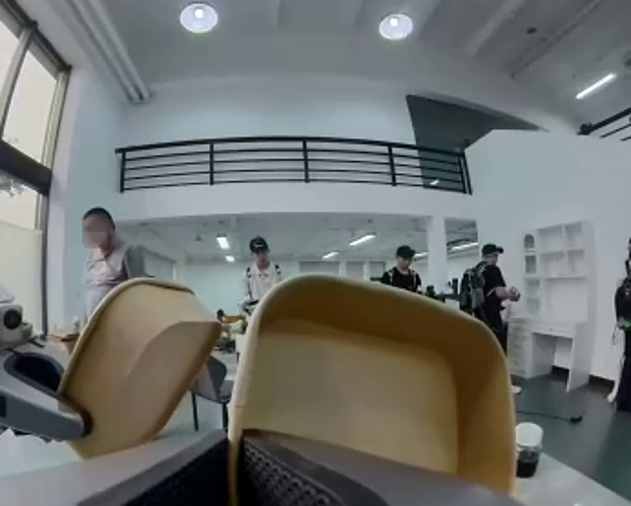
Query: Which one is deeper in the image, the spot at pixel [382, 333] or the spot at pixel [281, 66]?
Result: The spot at pixel [281, 66]
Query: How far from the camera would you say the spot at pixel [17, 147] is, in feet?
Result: 6.3 feet
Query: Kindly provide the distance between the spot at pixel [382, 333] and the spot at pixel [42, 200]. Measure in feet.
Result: 13.1 feet
